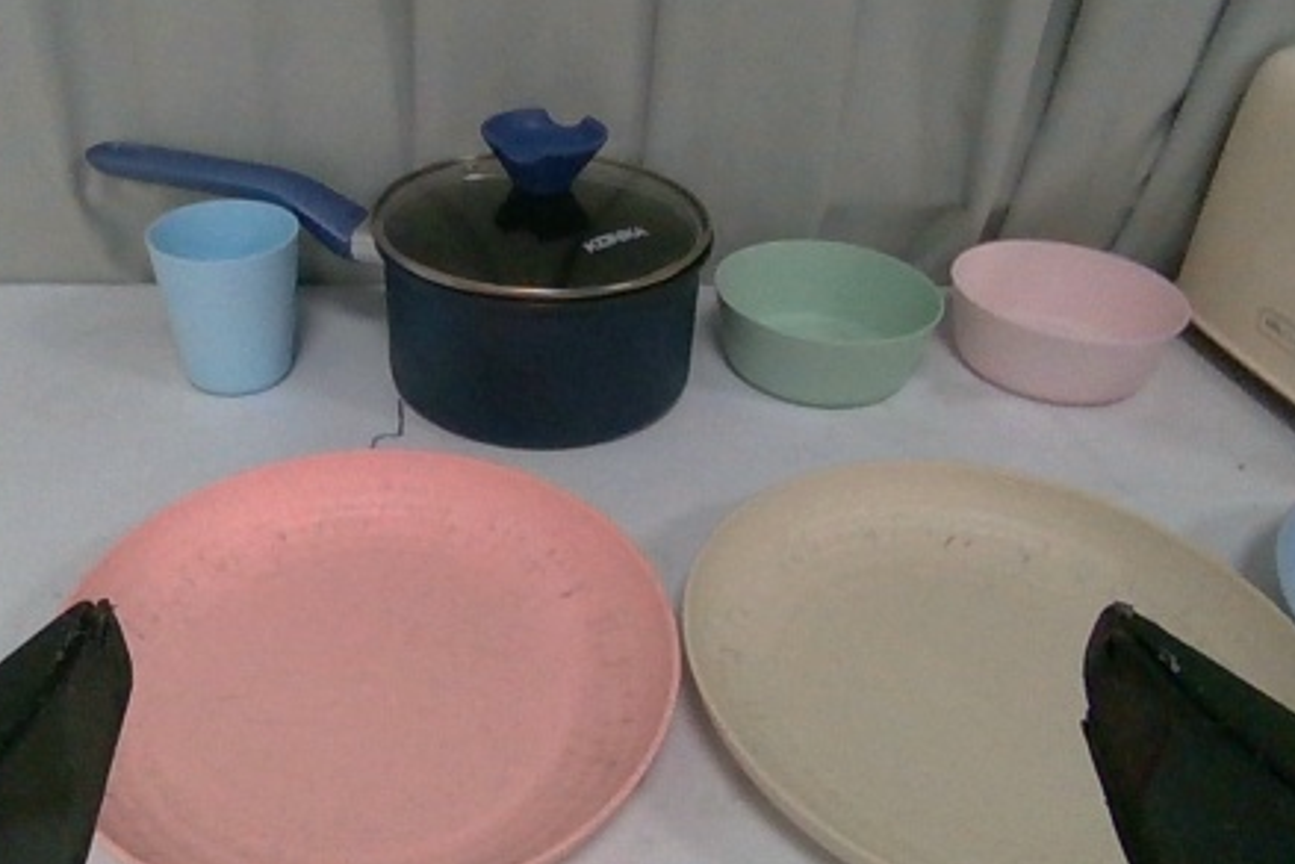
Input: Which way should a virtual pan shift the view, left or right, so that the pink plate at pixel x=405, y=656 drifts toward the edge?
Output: right
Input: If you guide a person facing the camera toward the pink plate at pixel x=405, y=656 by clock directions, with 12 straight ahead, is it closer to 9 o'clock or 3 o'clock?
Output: 3 o'clock
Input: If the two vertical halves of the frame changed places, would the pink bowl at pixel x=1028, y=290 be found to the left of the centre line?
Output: yes
